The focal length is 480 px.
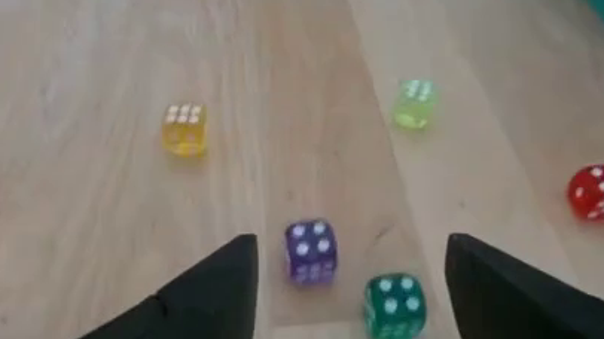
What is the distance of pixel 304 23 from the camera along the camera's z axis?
0.244 metres

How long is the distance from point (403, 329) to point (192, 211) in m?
0.078

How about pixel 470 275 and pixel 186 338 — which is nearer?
pixel 186 338

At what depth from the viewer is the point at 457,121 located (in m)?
0.198

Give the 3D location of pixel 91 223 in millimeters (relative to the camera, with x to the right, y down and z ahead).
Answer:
(-69, 18, 157)

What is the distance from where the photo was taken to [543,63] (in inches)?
8.98

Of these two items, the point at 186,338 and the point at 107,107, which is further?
the point at 107,107

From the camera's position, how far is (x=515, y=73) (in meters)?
0.222

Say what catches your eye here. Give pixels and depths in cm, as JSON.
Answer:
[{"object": "yellow die", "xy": [185, 130], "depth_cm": 17.1}, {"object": "pale green die", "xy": [417, 103], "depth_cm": 18.6}, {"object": "small red die", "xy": [600, 192], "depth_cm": 15.8}, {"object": "small purple die", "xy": [310, 252], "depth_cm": 13.8}]

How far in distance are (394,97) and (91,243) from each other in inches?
5.18

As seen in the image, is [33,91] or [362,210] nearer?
[362,210]

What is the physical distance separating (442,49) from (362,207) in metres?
0.109

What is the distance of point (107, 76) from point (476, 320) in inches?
7.16

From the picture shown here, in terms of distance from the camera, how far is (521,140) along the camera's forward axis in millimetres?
191

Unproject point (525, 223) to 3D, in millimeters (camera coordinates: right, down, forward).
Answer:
(76, 19, 163)

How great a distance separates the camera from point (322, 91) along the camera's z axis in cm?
20.8

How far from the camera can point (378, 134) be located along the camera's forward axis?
190mm

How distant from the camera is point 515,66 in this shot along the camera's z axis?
0.225m
